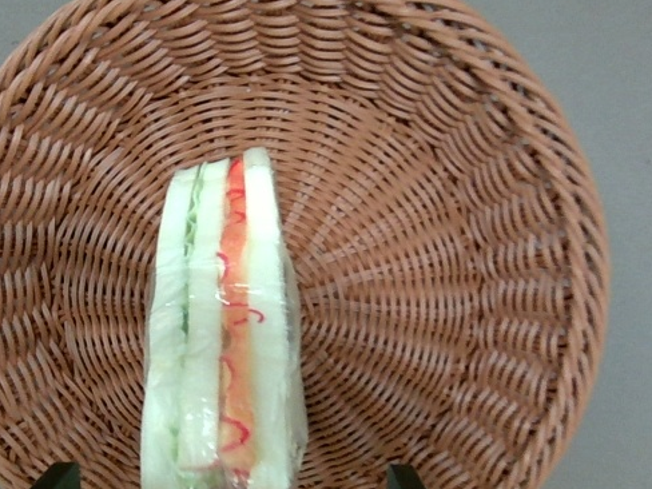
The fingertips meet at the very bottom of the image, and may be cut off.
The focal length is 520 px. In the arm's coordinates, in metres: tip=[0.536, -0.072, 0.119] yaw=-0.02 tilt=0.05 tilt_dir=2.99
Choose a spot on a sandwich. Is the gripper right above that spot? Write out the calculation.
Sandwich: pixel (219, 366)
Where the gripper would land: (237, 472)
Error right in the image: about -0.007 m
Error up in the image: about 0.031 m
Image right, in the arm's axes = (cos(yaw), sin(yaw)) = (cos(-0.02), sin(-0.02)) = (1.000, -0.020)
Image up, in the arm's axes = (-sin(yaw), cos(yaw)) = (0.020, 1.000)
Move = error right * image right + error up * image up = -0.007 * (1.000, -0.020) + 0.031 * (0.020, 1.000) = (-0.006, 0.031) m
Target = tip + move = (0.536, -0.072) + (-0.006, 0.031) = (0.530, -0.041) m
Distance to move = sqrt((-0.006)^2 + 0.031^2) = 0.032 m
Lined up (within 0.02 m)? 0.032 >= 0.02, so no
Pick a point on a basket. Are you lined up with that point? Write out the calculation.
Basket: pixel (446, 246)
Where the gripper would land: (237, 472)
Error right in the image: about 0.092 m
Error up in the image: about 0.065 m
Image right, in the arm's axes = (cos(yaw), sin(yaw)) = (cos(-0.02), sin(-0.02)) = (1.000, -0.020)
Image up, in the arm's axes = (-sin(yaw), cos(yaw)) = (0.020, 1.000)
Move = error right * image right + error up * image up = 0.092 * (1.000, -0.020) + 0.065 * (0.020, 1.000) = (0.093, 0.063) m
Target = tip + move = (0.536, -0.072) + (0.093, 0.063) = (0.629, -0.009) m
Distance to move = sqrt(0.093^2 + 0.063^2) = 0.112 m
Lined up (within 0.02 m)? 0.112 >= 0.02, so no
